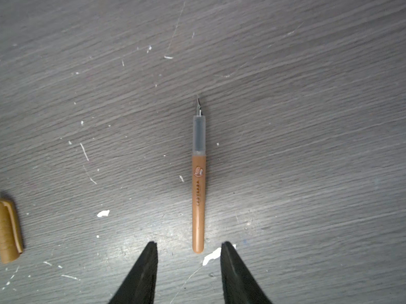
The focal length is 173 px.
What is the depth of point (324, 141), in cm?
14.0
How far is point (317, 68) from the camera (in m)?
0.137
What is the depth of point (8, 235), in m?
0.166
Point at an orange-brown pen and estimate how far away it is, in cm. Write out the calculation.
Location: (198, 204)
Edge pixels: (198, 98), (198, 253)
Size in the image = 253 - 98 = 155 px
Actual size ≈ 12.2 cm
Distance = focal length * actual size / size in the image = 173 * 12.2 / 155 = 13.6 cm
